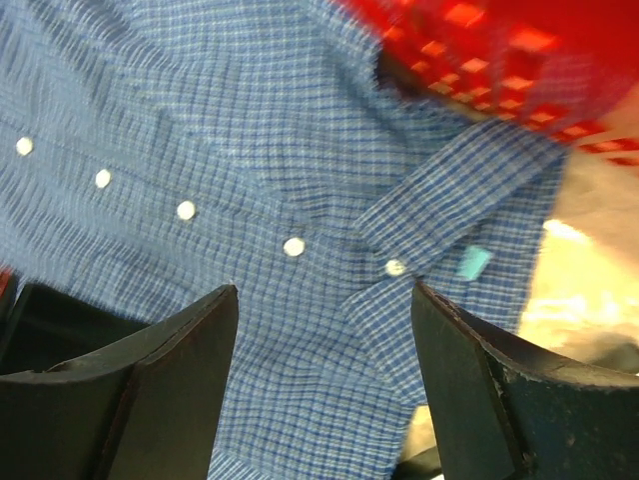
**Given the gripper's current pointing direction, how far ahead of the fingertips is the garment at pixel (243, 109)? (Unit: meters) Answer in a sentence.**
The garment at pixel (243, 109) lies ahead of the gripper tips, along the gripper axis, by 0.158 meters.

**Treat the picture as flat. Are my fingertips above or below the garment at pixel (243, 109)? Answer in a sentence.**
In the picture, the fingertips are below the garment at pixel (243, 109).

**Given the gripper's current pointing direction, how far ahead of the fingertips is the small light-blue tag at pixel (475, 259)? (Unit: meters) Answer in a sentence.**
The small light-blue tag at pixel (475, 259) lies ahead of the gripper tips, along the gripper axis, by 0.062 meters.

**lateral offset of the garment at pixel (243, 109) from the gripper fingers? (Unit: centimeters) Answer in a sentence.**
Seen from the wrist camera, the garment at pixel (243, 109) is offset from the fingertips by 5.6 centimeters left.

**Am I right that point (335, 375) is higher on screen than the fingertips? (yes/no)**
No.

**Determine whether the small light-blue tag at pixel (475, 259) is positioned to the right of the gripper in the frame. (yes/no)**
Yes.

